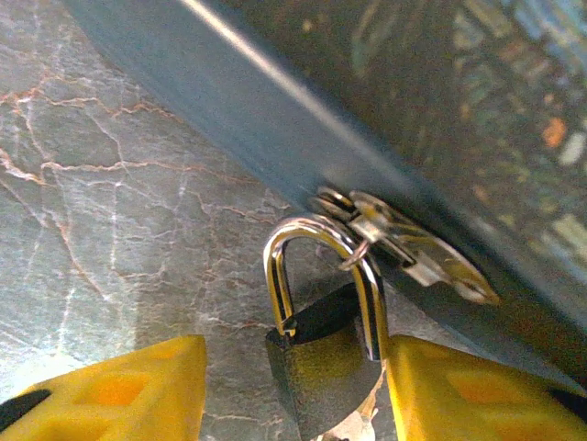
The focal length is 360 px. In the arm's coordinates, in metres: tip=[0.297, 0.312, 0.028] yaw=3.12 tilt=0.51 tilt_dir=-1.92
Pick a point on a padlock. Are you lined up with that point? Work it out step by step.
Padlock: at (321, 372)
Where the gripper would land: (298, 352)
Offset right in the image ≈ 0.003 m
Offset up in the image ≈ 0.000 m
Image right, in the arm's axes = (cos(yaw), sin(yaw)) = (cos(3.12), sin(3.12)) = (-1.000, 0.022)
Image up, in the arm's axes = (-sin(yaw), cos(yaw)) = (-0.022, -1.000)
Move = offset right × image right + offset up × image up = 0.003 × (-1.000, 0.022) + 0.000 × (-0.022, -1.000) = (-0.003, 0.000) m
Goal = tip + move = (0.297, 0.312) + (-0.003, 0.000) = (0.294, 0.312) m
Length of the move = √((-0.003)² + 0.000²) = 0.003 m
Lined up (within 0.02 m)? 0.003 < 0.02, so yes
